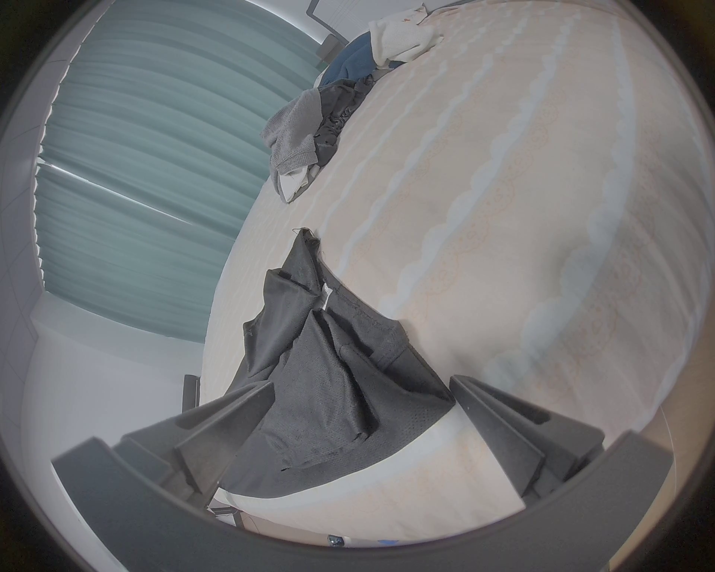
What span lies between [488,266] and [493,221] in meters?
0.028

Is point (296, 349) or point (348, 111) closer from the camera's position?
point (296, 349)

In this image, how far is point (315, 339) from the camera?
0.529 feet

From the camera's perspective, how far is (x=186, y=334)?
6.379ft

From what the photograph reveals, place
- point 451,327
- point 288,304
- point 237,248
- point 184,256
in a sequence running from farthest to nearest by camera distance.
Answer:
point 184,256 → point 237,248 → point 288,304 → point 451,327

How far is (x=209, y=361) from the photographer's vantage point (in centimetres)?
74.3

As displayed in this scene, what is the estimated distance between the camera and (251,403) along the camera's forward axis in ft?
0.224

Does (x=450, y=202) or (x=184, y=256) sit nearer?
(x=450, y=202)

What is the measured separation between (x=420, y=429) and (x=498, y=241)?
0.344 feet

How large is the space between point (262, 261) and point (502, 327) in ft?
1.455

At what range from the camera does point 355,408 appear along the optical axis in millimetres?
104

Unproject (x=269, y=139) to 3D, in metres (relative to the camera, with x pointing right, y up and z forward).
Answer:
(-0.181, 0.302, 0.318)

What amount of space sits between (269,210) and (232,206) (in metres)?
1.178

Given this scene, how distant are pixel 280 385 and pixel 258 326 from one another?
12.0 centimetres

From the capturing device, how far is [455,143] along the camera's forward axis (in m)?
0.125

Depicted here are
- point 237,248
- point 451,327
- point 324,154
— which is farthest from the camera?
point 237,248

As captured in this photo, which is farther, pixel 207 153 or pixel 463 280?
pixel 207 153

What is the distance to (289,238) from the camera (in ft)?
1.045

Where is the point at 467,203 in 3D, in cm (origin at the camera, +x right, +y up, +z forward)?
(7.0, 5.2, 10.6)

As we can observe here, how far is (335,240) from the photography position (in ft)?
0.678

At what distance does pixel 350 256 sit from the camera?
17.8cm

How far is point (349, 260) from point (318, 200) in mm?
157

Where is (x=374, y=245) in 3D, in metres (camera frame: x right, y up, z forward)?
(0.015, 0.033, 0.158)
